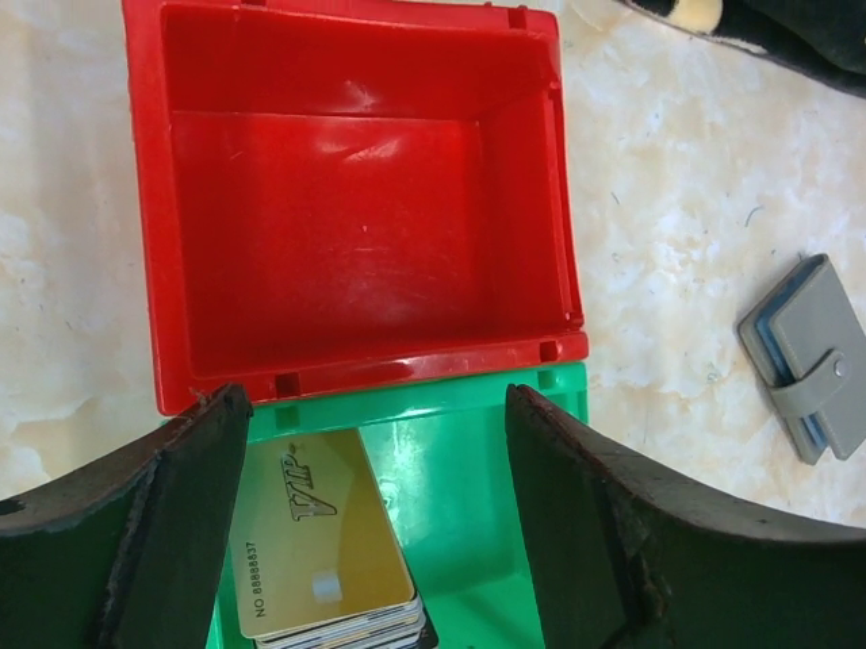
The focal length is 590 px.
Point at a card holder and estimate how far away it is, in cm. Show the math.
Pixel: (801, 331)
Opposite edges: (778, 285), (856, 446)
Size in the image = √((856 − 778)² + (446 − 285)²) = 179 px
Real size ≈ 10.8 cm
Depth = focal length × real size ÷ size in the image = 590 × 10.8 ÷ 179 = 35.6 cm
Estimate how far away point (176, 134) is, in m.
0.228
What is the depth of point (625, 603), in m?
0.078
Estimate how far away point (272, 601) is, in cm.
17.4
